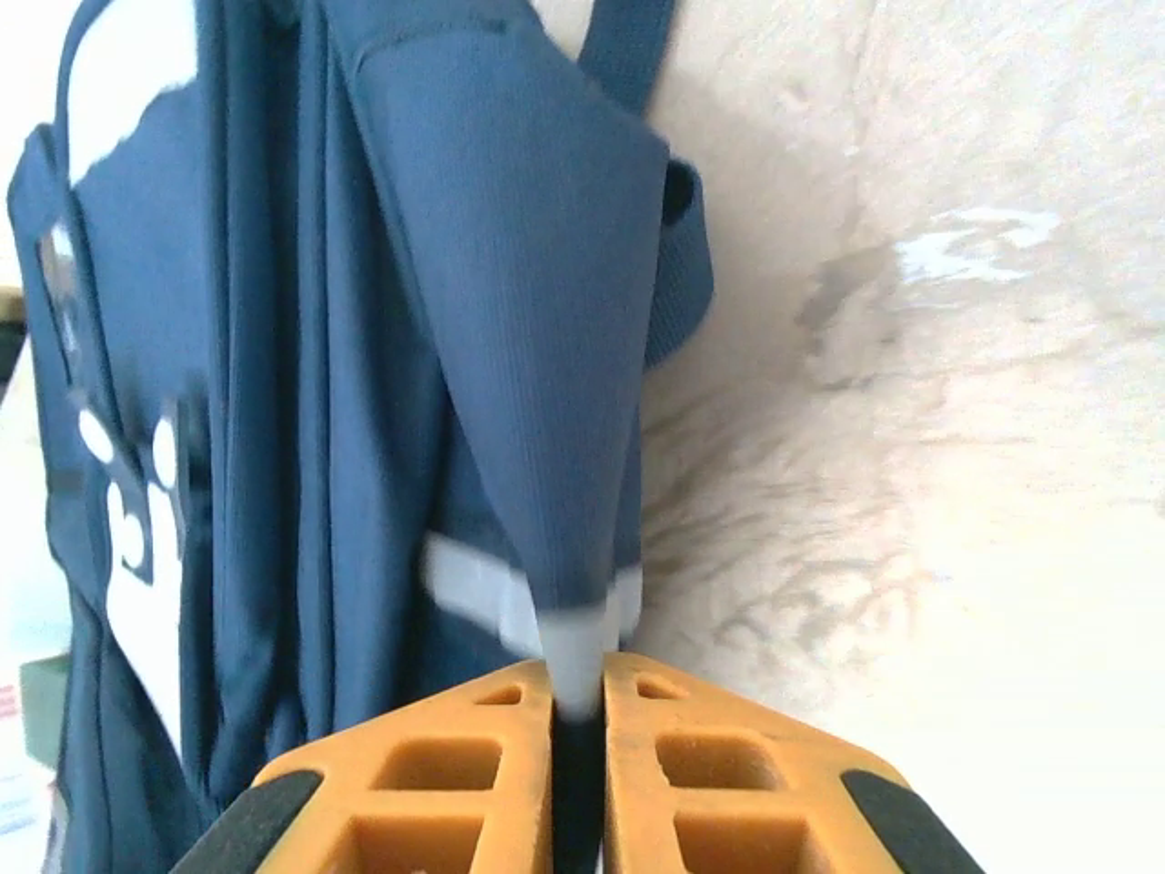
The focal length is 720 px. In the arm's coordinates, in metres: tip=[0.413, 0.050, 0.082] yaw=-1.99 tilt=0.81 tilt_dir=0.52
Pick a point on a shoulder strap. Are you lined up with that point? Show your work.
Shoulder strap: pixel (547, 365)
Spot straight below the gripper: (805, 593)
Error right in the picture ≈ 0.000 m
Error up in the picture ≈ 0.043 m
Picture right, in the arm's axes = (cos(yaw), sin(yaw)) = (cos(-1.99), sin(-1.99)) = (-0.407, -0.913)
Picture up, in the arm's axes = (-sin(yaw), cos(yaw)) = (0.913, -0.407)
Move = error right × picture right + error up × picture up = 0.000 × (-0.407, -0.913) + 0.043 × (0.913, -0.407) = (0.039, -0.018) m
Target = tip + move = (0.413, 0.050) + (0.039, -0.018) = (0.452, 0.032) m
Distance to move = √(0.039² + (-0.018)²) = 0.043 m
Lined up (within 0.02 m)? 0.043 ≥ 0.02, so no
